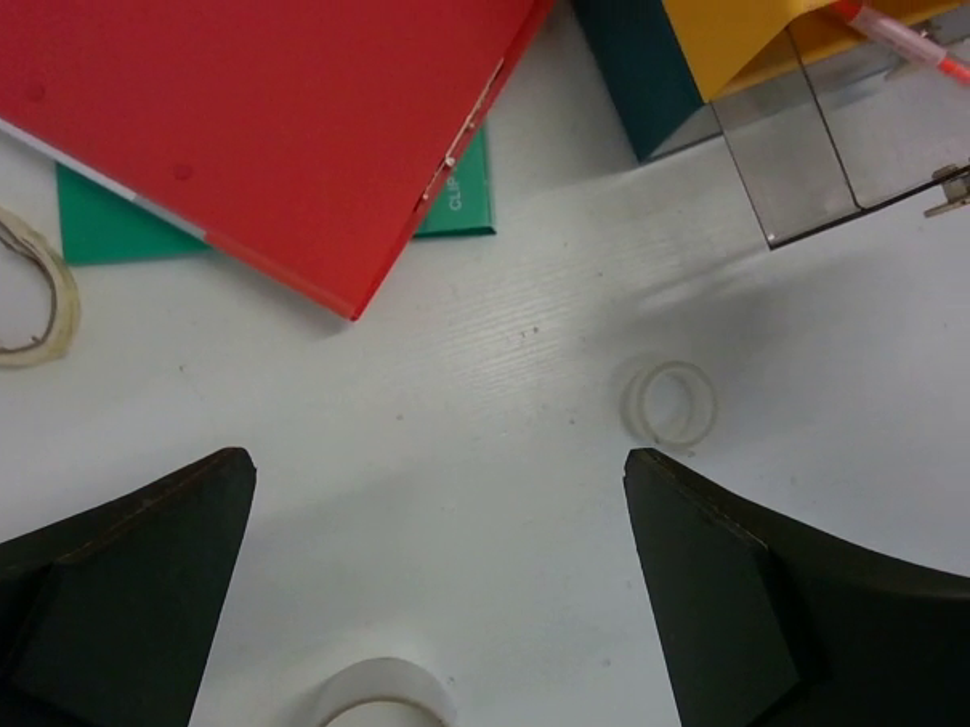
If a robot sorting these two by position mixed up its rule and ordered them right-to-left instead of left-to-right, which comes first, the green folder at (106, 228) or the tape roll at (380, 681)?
The tape roll
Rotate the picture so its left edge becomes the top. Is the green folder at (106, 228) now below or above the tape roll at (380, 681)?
Above
